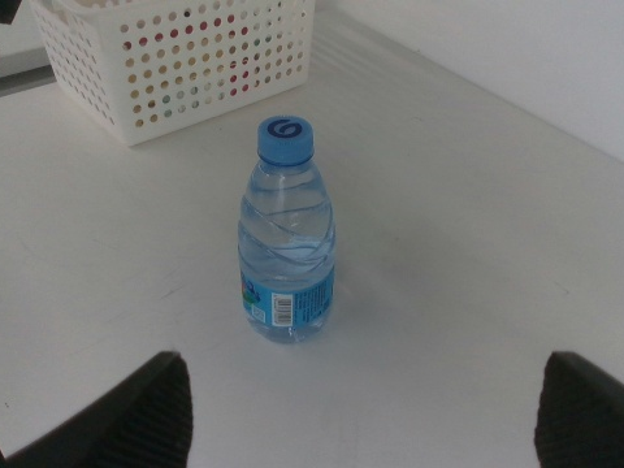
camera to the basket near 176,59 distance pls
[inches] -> 21.9 inches.
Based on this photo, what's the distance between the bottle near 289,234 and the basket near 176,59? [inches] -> 11.3 inches.
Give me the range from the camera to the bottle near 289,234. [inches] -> 13.8 inches.
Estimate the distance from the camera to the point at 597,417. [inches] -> 3.7 inches.
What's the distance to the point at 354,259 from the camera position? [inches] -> 19.1 inches.
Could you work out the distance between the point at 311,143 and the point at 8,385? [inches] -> 9.9 inches.
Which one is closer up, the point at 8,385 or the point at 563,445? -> The point at 563,445.
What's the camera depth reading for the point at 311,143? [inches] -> 13.0 inches.
